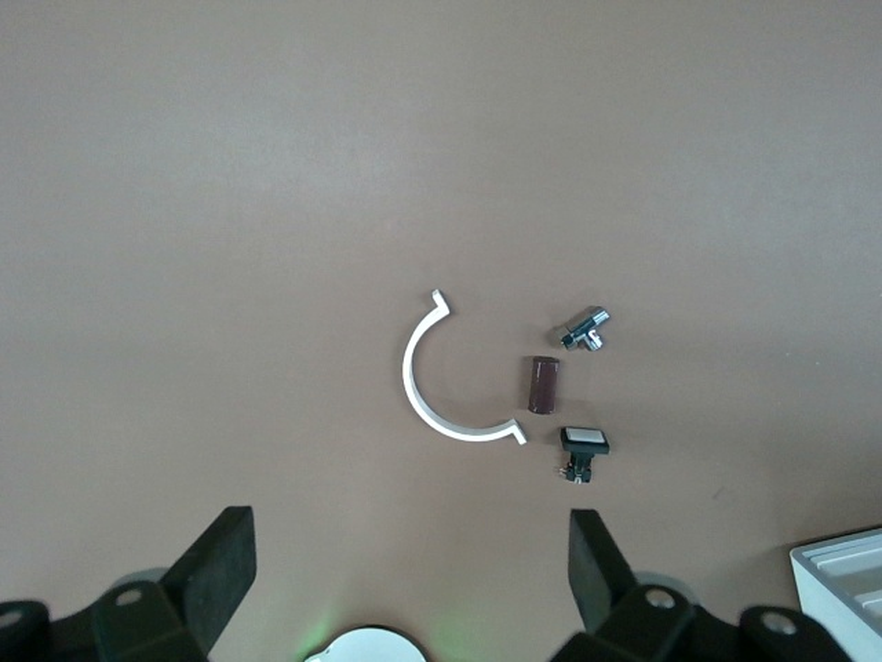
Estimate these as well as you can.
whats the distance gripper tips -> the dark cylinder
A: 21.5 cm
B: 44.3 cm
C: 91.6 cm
B
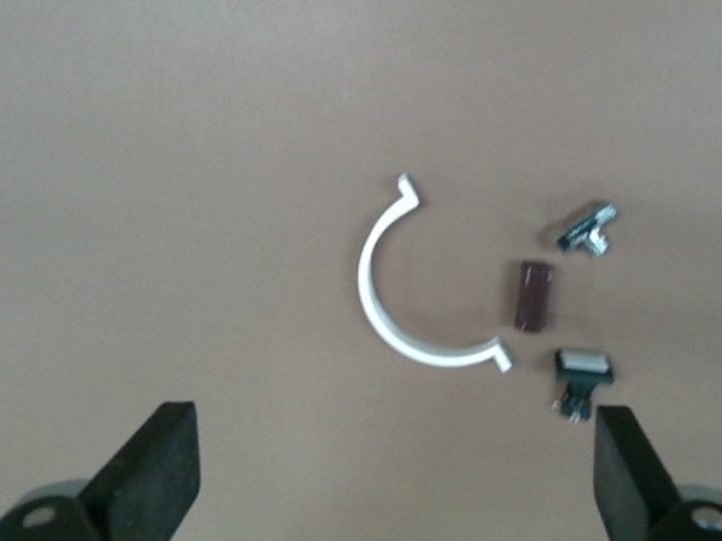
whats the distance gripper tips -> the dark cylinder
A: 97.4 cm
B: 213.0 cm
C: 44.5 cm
C
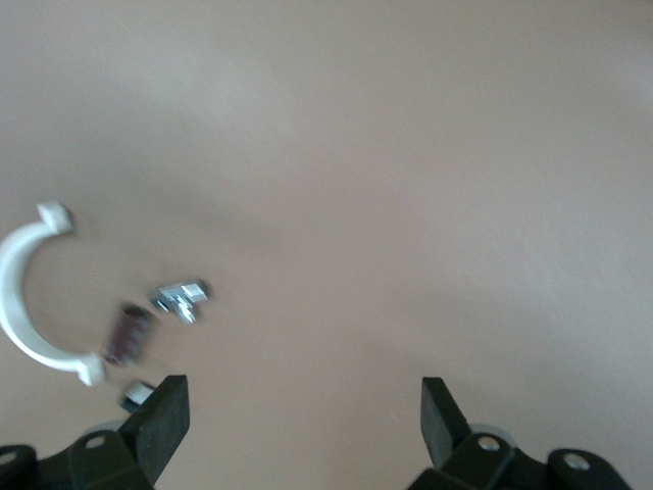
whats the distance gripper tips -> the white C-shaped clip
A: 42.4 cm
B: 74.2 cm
A
